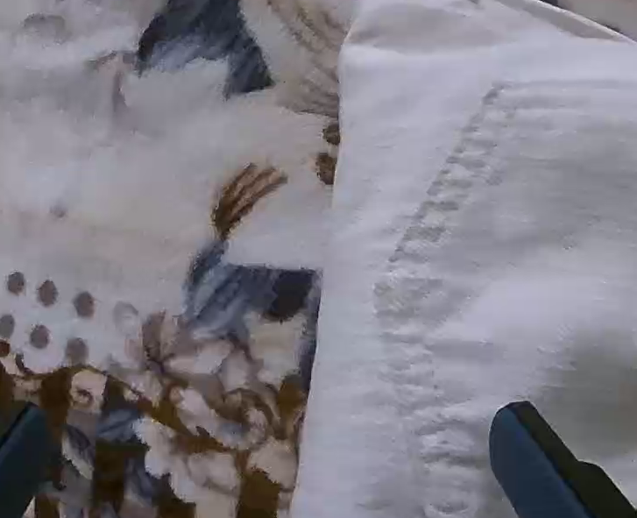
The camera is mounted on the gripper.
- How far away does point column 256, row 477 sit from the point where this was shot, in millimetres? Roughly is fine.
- 176 mm
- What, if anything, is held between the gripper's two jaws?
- Nothing visible.
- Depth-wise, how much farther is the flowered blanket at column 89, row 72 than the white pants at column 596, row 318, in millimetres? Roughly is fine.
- 81 mm
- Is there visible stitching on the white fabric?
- Yes, a line of puckered stitching runs along the white fabric.
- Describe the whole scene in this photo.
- A white piece of stitched fabric, which looks like a garment, lies on the right over a patterned cloth. The patterned cloth shows flowers, dots and brush-like shapes in cream, brown and blue-grey. Two dark gripper jaws reach in from the lower part of the view.
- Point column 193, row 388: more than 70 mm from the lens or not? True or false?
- true
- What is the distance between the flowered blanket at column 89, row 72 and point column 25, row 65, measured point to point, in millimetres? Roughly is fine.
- 42 mm
